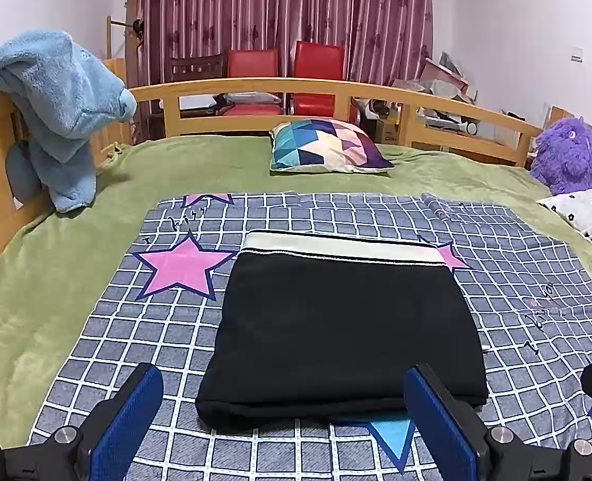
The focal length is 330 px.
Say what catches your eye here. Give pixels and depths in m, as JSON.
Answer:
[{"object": "black pants", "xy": [341, 328], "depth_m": 0.367}]

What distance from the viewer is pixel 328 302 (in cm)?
39.9

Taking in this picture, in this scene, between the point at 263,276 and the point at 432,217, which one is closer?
the point at 263,276

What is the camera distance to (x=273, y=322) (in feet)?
1.208

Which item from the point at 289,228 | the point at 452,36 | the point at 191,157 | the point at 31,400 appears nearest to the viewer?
the point at 31,400

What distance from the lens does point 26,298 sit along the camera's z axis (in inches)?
16.44

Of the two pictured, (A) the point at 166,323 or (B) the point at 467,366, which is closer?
(B) the point at 467,366

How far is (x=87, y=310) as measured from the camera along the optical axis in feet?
1.365

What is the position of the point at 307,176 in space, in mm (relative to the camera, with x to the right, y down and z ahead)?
(34, -181, 920)

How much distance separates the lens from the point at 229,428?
0.943 ft

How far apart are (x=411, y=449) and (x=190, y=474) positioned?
0.223 m

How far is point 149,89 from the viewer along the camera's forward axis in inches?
42.73

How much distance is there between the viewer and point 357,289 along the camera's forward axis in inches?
16.54

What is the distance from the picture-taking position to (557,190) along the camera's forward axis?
3.608ft

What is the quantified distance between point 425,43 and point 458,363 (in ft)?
9.072

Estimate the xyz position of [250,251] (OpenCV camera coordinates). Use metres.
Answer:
(-0.068, 0.015, 0.481)

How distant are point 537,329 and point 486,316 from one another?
0.107m

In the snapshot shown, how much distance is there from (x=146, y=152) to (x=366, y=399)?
1.113 m
